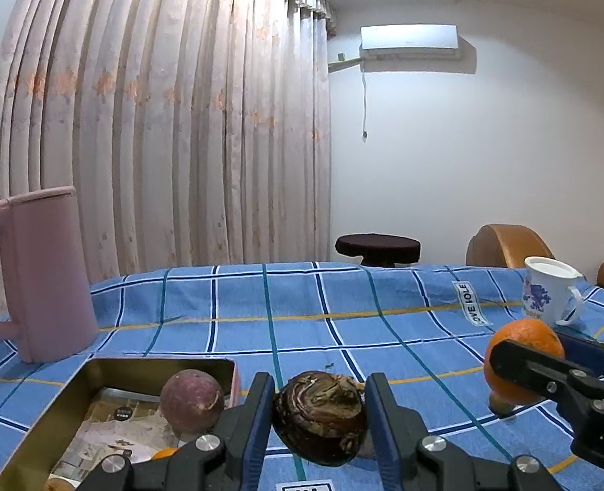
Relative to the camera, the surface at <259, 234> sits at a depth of 190.8 cm.
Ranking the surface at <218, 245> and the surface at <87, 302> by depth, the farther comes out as the surface at <218, 245>.
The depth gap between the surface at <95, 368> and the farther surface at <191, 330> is 16.1 cm.
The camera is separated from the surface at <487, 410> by 22.8 cm.
